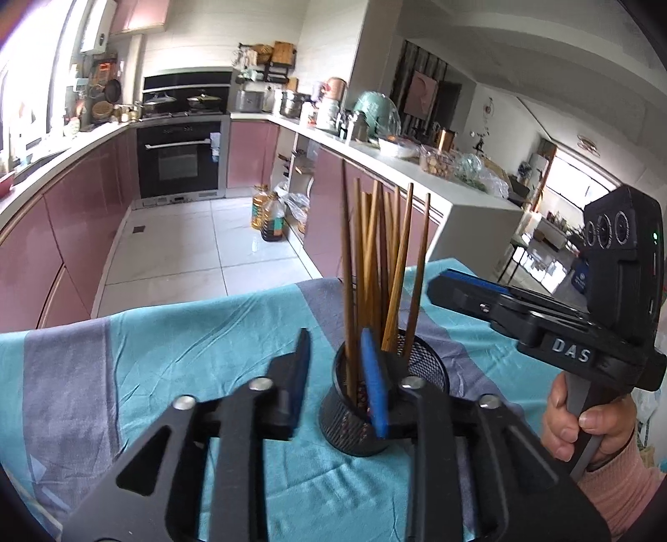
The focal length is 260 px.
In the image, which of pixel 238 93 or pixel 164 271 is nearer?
pixel 164 271

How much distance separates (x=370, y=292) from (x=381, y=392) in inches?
4.20

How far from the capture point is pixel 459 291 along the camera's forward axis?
169mm

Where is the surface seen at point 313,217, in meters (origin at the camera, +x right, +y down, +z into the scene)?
(-0.122, -0.284, 1.381)

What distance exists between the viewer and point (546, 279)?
310.0cm

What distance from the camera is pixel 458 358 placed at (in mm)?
313

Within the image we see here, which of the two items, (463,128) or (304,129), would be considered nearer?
(304,129)

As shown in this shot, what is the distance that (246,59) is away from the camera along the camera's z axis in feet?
5.714

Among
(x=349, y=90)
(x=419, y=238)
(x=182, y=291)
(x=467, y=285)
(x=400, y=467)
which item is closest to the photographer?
(x=467, y=285)

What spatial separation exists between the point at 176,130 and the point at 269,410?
7.346 feet

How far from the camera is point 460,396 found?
0.861 ft

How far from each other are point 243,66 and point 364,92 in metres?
1.363

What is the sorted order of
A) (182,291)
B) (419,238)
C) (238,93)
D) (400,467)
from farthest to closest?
(238,93) → (182,291) → (419,238) → (400,467)

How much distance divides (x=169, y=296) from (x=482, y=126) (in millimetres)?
5075

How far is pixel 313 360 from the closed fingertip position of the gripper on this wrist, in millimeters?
160

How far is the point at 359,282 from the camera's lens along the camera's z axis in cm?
17.6

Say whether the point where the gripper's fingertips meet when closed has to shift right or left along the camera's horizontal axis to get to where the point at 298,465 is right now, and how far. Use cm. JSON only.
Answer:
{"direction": "left", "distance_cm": 3.3}

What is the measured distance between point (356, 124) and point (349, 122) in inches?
1.85

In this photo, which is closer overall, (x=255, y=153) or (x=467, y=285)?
(x=467, y=285)

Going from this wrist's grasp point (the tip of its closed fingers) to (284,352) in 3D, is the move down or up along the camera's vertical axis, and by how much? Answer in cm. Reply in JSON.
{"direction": "down", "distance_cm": 5.8}

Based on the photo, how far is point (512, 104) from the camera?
3404 mm

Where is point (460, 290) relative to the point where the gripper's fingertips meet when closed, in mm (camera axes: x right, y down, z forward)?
(89, -20, 38)

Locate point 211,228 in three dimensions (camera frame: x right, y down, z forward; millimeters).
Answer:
(-912, -301, 1722)

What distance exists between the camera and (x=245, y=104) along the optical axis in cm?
178.7

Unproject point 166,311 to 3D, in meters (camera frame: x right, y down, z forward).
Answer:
(-0.202, 0.050, 0.256)

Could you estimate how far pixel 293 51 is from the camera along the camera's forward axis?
6.185 ft

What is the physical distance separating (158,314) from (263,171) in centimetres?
216.9
